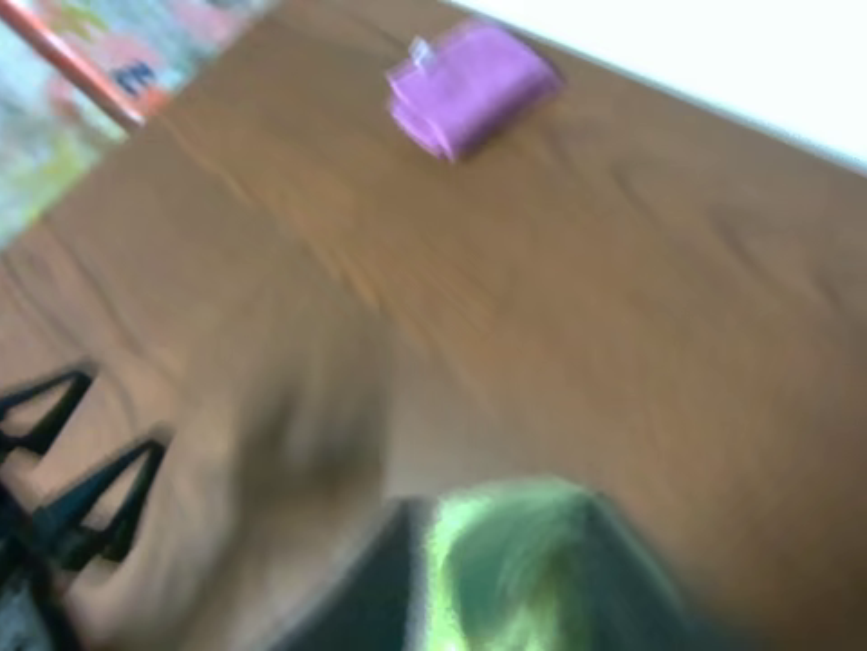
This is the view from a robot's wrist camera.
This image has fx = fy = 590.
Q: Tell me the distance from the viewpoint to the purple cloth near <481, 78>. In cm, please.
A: approx. 60.7 cm
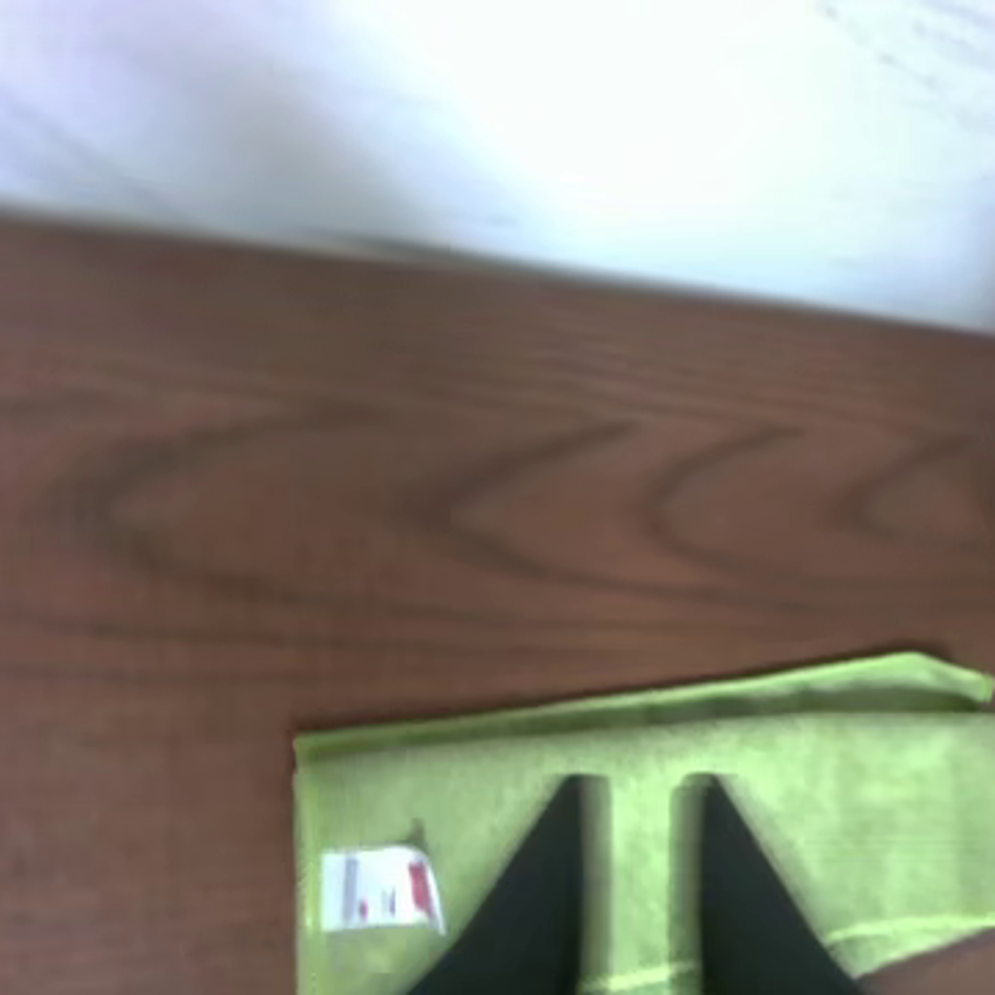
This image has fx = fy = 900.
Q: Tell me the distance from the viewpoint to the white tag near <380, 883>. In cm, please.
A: approx. 26.1 cm
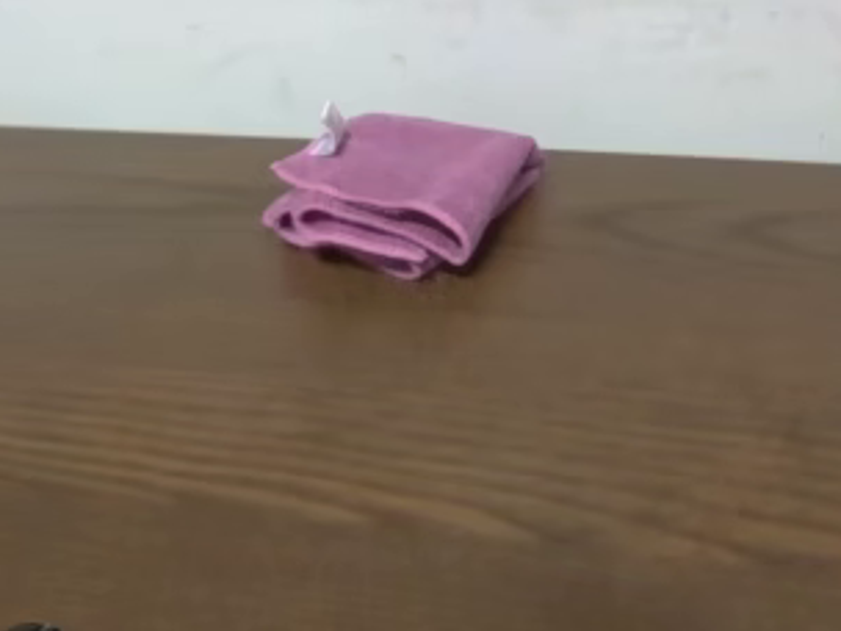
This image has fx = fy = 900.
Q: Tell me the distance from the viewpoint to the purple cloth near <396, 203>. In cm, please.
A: approx. 45.1 cm
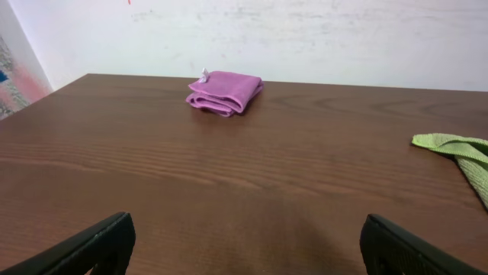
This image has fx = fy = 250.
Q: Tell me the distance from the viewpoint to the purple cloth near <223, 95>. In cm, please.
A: approx. 45.3 cm
